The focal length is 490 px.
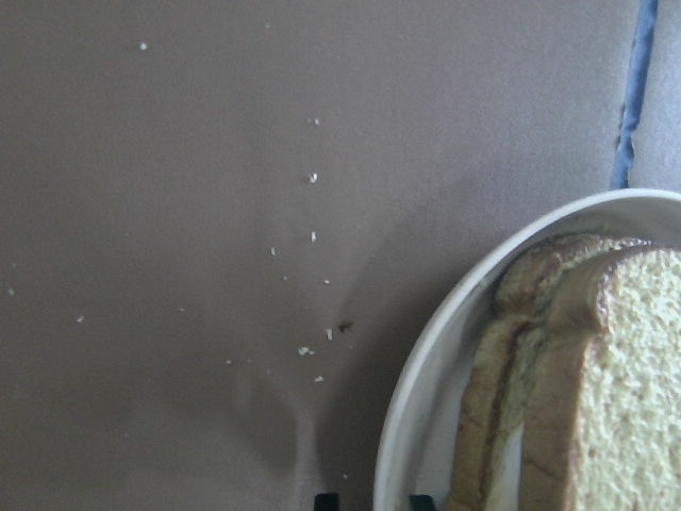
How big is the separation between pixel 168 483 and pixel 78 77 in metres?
0.126

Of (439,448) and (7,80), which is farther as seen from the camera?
(439,448)

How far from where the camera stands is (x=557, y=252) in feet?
0.544

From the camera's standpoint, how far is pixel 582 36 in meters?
0.194

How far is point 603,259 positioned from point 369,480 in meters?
0.110

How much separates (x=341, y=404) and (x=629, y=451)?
89mm

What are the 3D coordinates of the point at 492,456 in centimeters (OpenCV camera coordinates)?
(5.0, 6.5, 16.4)

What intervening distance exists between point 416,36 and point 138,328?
13.3 centimetres

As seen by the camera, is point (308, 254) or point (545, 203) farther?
point (545, 203)

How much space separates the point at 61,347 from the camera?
144mm

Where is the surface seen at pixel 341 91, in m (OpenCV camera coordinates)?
(0.000, -0.056, 0.165)

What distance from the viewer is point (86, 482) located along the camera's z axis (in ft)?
0.488

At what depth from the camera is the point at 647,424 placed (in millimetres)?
144

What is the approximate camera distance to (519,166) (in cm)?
18.9

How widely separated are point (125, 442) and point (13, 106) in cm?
10.2

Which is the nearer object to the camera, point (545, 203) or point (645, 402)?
point (645, 402)

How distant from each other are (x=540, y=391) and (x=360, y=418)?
6.2 cm

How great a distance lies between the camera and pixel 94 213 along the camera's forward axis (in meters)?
0.144

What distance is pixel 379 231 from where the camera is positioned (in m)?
0.173

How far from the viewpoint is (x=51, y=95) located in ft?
0.453

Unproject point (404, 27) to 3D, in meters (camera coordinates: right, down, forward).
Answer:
(0.022, -0.079, 0.170)
